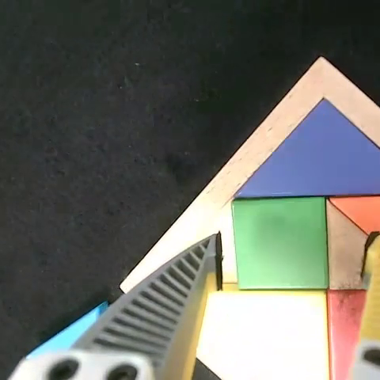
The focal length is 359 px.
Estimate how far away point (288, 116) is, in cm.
13.6
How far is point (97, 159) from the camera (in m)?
0.150
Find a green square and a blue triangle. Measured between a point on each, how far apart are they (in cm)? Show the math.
Green square: pixel (280, 241), depth ≈ 14.4 cm
Blue triangle: pixel (330, 155), depth ≈ 13.5 cm
Gap in the image plane ≈ 3.8 cm
Depth gap = 14.4 - 13.5 = 0.9 cm
Straight-line distance = sqrt(gap in the image plane^2 + depth gap^2) = sqrt(3.8^2 + 0.9^2) = 3.9 cm
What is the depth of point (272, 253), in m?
0.146
